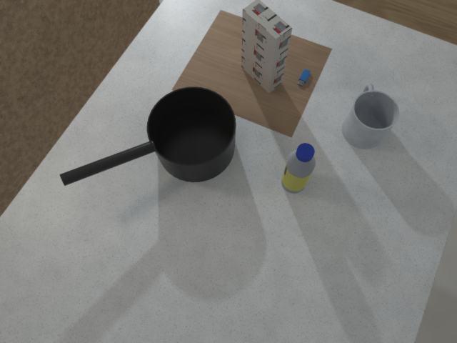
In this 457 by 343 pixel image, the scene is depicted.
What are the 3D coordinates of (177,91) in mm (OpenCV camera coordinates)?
(-101, -158, 759)

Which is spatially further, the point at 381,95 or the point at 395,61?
the point at 395,61

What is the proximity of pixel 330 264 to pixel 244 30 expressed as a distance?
1.601 ft

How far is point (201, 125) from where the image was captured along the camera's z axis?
0.829 metres

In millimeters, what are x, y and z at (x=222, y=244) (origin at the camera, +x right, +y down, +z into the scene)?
(-12, 140, 737)

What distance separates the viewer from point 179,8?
0.957 metres

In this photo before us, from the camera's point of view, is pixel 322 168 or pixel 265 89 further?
pixel 265 89

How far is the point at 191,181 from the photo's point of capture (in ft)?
2.556

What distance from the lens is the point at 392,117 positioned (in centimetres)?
76.6

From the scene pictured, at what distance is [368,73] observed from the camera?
87.5 centimetres

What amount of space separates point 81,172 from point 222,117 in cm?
30.8

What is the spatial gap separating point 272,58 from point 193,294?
47.4cm

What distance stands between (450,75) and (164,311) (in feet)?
2.626

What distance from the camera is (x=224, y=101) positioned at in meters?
0.747

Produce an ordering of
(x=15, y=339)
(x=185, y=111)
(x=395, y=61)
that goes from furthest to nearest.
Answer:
(x=395, y=61) → (x=185, y=111) → (x=15, y=339)

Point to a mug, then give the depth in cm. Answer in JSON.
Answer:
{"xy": [371, 115], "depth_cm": 83.0}

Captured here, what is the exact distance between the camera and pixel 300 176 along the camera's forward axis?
68.2cm

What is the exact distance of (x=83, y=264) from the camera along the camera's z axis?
72.7 centimetres

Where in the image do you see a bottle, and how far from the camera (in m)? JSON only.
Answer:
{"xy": [298, 168], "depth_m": 0.667}
